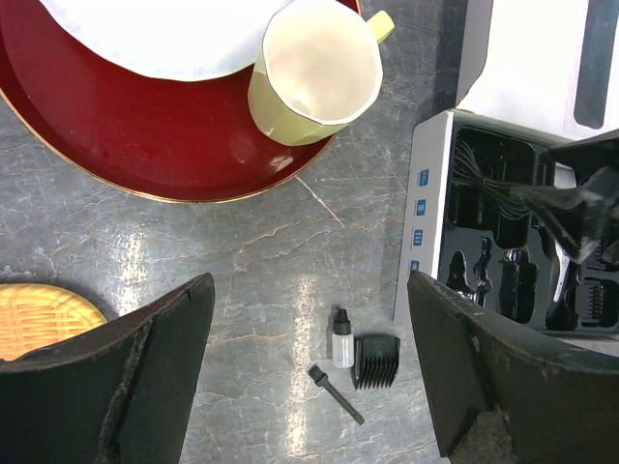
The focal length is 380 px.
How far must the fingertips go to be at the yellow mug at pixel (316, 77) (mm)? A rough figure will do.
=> Around 215 millimeters, I'd say.
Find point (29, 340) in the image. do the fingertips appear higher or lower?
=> The fingertips are higher in the image.
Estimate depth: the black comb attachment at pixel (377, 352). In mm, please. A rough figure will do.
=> The black comb attachment at pixel (377, 352) sits about 375 millimeters away.
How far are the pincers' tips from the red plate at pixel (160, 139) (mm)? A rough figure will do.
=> Close to 234 millimeters.
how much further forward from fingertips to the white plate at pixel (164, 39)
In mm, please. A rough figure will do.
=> Around 218 millimeters to go.
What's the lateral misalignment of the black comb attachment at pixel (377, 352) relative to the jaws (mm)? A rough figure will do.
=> 64 millimeters to the right, approximately.
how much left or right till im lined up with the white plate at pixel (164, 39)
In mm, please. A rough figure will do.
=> Estimate: 113 millimeters to the left.
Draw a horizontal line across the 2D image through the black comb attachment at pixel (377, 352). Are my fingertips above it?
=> Yes.
